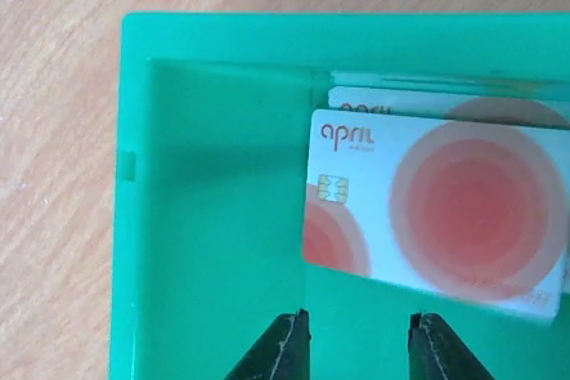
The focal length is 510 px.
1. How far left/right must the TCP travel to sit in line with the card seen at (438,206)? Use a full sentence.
For the fingers to line up with the card seen at (438,206), the hand should shift 24 millimetres to the right.
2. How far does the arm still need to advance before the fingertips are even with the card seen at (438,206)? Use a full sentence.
Only counting the approach direction, the card seen at (438,206) is forward of the fingertip plane by 62 millimetres.
